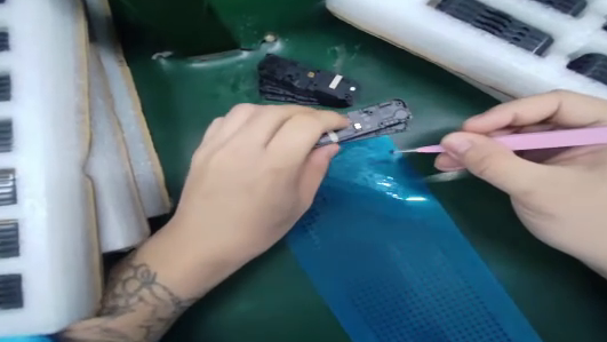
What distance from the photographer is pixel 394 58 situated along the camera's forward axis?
0.843 ft

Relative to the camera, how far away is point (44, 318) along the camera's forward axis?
0.17m

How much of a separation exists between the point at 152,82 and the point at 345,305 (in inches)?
10.04

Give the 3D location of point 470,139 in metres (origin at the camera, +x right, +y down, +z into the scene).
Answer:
(0.082, -0.020, 0.174)

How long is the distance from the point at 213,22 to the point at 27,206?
200 mm

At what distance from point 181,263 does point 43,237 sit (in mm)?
67

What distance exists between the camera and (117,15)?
0.28 metres

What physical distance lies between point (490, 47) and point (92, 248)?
25.9 cm

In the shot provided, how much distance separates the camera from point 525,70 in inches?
7.57

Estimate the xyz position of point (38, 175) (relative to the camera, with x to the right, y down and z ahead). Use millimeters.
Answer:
(-126, 3, 175)

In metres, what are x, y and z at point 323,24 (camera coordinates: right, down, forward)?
(0.015, -0.141, 0.265)

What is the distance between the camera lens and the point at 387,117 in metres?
0.24

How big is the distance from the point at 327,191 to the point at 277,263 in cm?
7.5

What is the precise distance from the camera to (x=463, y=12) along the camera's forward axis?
0.664ft

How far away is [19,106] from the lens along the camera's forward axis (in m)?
0.18

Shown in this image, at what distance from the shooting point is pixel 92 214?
0.20 meters

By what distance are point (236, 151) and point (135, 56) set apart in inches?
6.17

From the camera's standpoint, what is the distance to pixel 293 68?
0.802ft
